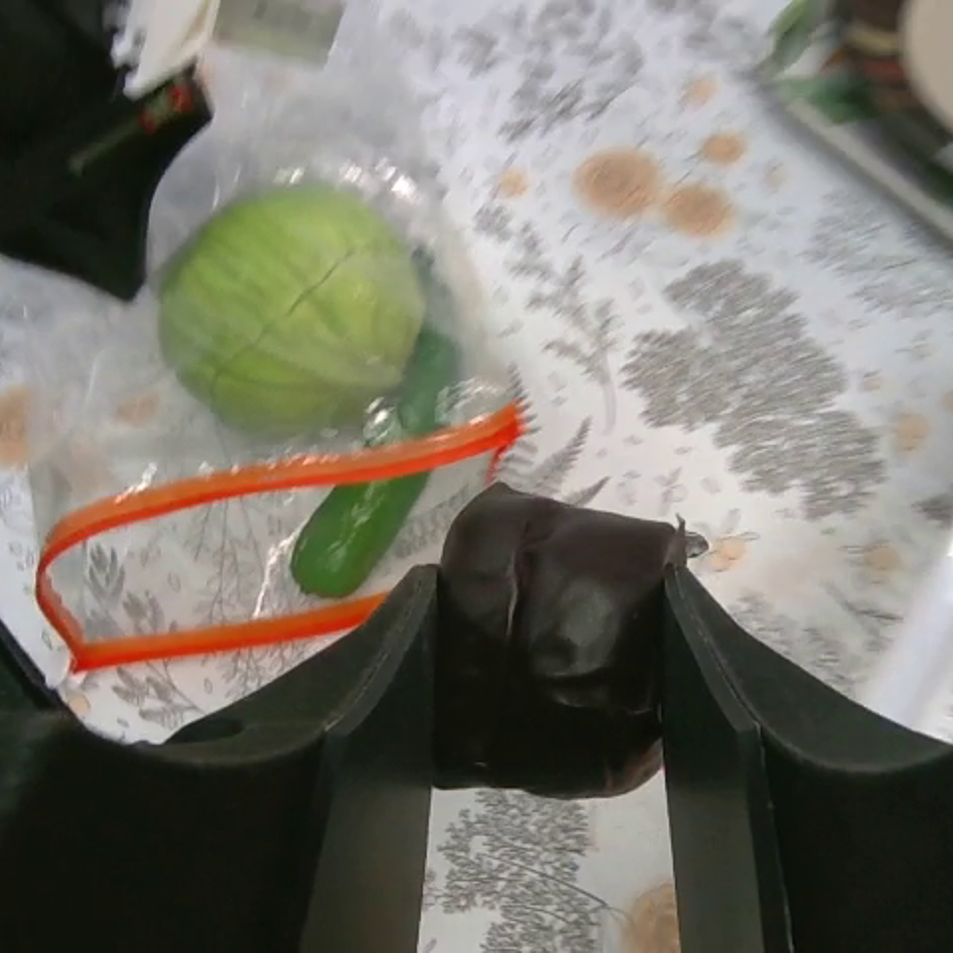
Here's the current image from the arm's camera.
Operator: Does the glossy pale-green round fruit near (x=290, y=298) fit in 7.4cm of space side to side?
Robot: no
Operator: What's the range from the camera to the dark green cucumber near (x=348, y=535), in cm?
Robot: That's 30.1cm.
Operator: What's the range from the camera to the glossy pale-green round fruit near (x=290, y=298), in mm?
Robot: It's roughly 277mm from the lens.
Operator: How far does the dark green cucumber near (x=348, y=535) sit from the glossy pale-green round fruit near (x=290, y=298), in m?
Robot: I get 0.090m.
